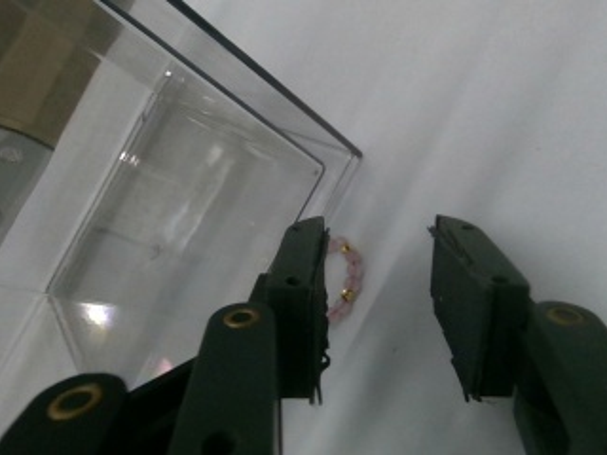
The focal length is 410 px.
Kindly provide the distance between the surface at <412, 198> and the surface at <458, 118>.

2.8 centimetres

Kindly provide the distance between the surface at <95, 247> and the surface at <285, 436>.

19.8 centimetres

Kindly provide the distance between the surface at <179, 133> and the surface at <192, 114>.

1.4 centimetres

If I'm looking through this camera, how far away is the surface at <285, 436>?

12.9 centimetres

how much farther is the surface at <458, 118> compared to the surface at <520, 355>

5.9 centimetres

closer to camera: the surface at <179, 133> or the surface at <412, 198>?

The surface at <412, 198>

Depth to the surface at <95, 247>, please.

27.3 centimetres

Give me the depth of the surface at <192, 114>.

24.3 centimetres

